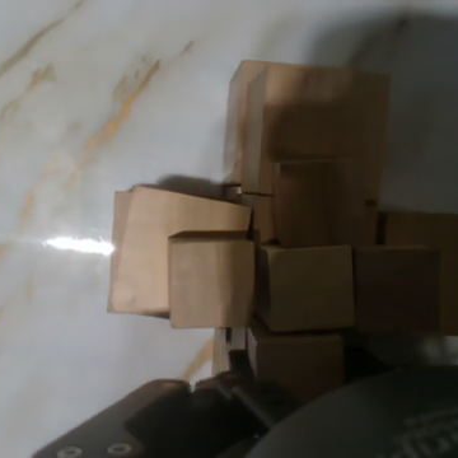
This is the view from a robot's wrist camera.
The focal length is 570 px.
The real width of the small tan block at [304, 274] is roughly 33 mm.
